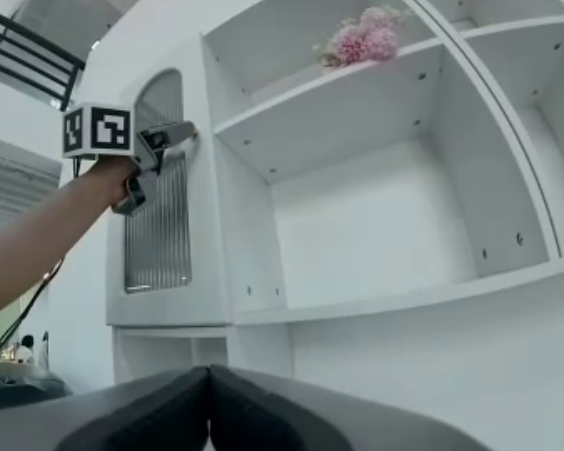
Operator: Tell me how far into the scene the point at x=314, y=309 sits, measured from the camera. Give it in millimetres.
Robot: 301
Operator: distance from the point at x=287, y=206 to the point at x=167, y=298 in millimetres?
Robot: 340
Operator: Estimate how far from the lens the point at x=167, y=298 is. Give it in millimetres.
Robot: 359
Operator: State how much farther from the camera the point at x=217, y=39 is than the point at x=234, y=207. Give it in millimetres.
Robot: 122
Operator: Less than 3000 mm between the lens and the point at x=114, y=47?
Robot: Yes
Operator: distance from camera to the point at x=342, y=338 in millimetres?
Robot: 482
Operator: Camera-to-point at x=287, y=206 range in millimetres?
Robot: 590
